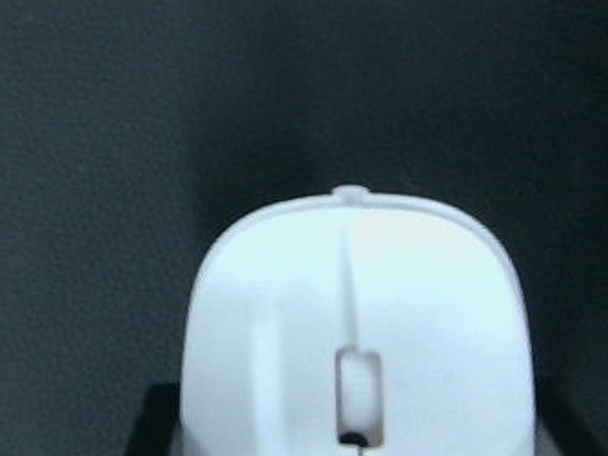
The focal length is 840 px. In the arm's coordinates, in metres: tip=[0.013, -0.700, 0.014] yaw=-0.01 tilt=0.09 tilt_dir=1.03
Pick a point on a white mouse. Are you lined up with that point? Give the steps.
White mouse: at (358, 369)
Going straight down, the gripper lands at: (348, 424)
Offset right in the image ≈ 0.000 m
Offset up in the image ≈ 0.019 m
Image right, in the arm's axes = (cos(yaw), sin(yaw)) = (cos(-0.01), sin(-0.01)) = (1.000, -0.010)
Image up, in the arm's axes = (-sin(yaw), cos(yaw)) = (0.010, 1.000)
Move = offset right × image right + offset up × image up = 0.000 × (1.000, -0.010) + 0.019 × (0.010, 1.000) = (0.000, 0.019) m
New position = tip + move = (0.013, -0.700) + (0.000, 0.019) = (0.013, -0.681) m
Length of the move = √(0.000² + 0.019²) = 0.019 m
Lined up (within 0.02 m)? 0.019 < 0.02, so yes
